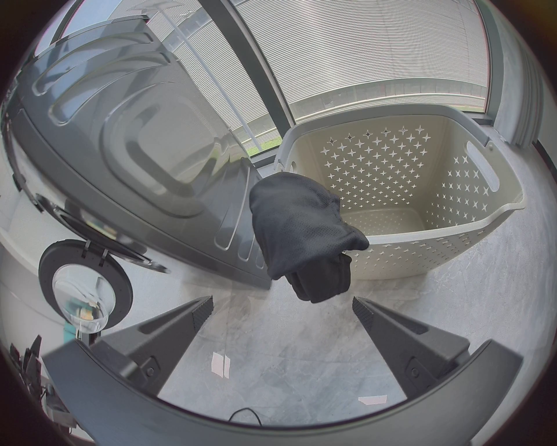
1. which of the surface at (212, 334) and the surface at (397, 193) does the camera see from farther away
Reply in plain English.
My answer is the surface at (212, 334).
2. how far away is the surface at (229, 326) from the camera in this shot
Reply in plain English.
I'd say 18.8 inches.
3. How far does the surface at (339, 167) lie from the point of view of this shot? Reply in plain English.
Maybe 13.8 inches.
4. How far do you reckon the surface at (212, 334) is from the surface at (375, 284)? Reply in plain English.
It's about 24.3 inches.
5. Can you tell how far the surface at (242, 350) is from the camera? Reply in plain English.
Maybe 16.2 inches.
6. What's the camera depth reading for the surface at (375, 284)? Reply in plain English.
Estimated at 14.4 inches.
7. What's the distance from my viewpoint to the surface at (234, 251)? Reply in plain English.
About 13.6 inches from the camera.
